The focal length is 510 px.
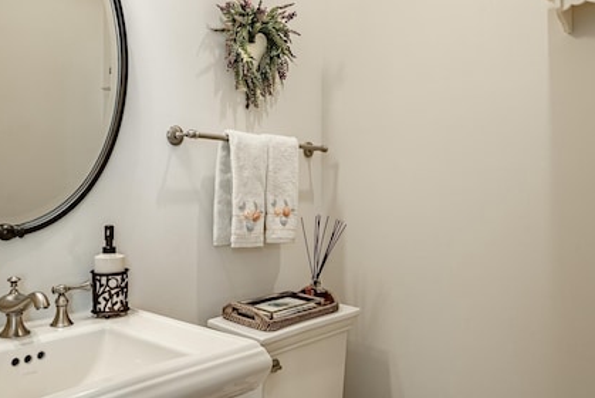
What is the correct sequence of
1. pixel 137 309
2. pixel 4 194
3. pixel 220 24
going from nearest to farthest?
1. pixel 4 194
2. pixel 137 309
3. pixel 220 24

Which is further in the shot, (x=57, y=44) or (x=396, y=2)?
(x=396, y=2)

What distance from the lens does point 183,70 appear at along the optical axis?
1.43m

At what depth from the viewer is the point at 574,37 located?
1.44 m

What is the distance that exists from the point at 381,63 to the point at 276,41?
1.29 ft

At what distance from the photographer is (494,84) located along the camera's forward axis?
156 cm

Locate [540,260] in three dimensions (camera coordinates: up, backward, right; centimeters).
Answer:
(-17, -149, 67)

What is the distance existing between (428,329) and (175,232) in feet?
2.88

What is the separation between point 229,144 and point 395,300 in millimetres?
795

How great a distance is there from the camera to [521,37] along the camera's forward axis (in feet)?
4.96

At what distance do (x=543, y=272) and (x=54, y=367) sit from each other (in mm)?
1279

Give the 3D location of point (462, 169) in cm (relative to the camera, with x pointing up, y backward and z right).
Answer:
(9, -162, 50)

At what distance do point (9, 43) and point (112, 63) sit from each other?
9.6 inches

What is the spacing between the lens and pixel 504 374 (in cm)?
155

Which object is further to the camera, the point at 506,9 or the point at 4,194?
the point at 506,9

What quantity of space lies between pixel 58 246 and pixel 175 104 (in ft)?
1.64

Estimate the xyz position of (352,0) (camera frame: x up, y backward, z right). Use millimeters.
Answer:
(706, -1851, 193)

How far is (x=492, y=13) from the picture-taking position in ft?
5.12

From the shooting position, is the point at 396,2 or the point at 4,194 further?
the point at 396,2

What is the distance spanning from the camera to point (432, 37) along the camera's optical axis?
167cm

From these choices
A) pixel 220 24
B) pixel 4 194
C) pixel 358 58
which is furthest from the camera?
pixel 358 58

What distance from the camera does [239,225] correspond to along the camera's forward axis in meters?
1.43

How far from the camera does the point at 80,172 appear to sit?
1.18 m
